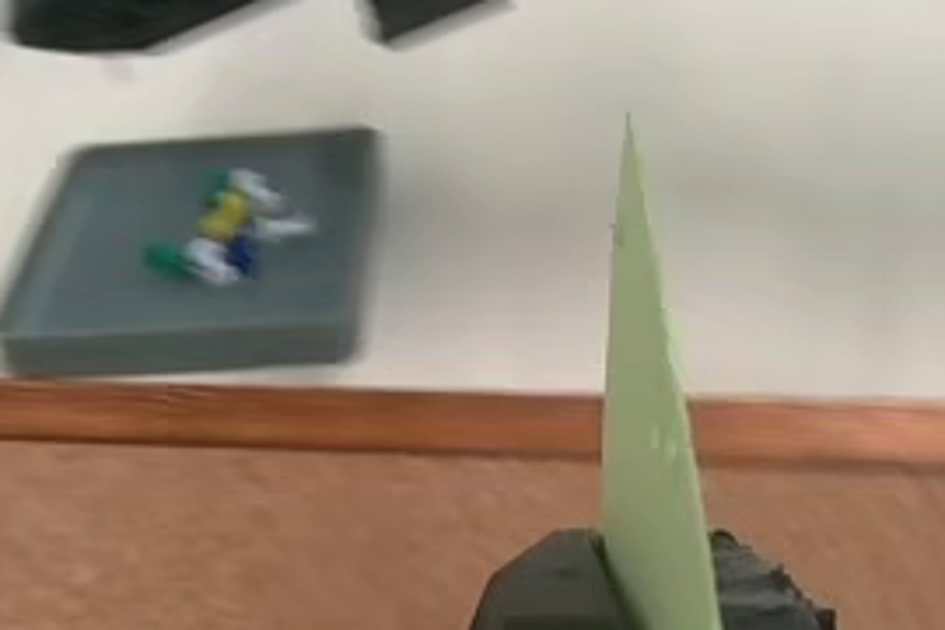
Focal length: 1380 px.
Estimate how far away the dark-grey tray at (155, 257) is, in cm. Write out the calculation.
Actual size ~ 9.0 cm
Endpoints: (17, 266), (370, 245)
Size in pixels = sqrt((370 - 17)**2 + (266 - 245)**2) = 354 px
Depth = focal length * actual size / size in pixels = 1380 * 9.0 / 354 = 35.1 cm
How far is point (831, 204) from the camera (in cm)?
35.1
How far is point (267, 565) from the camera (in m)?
0.258
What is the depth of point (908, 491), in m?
0.259
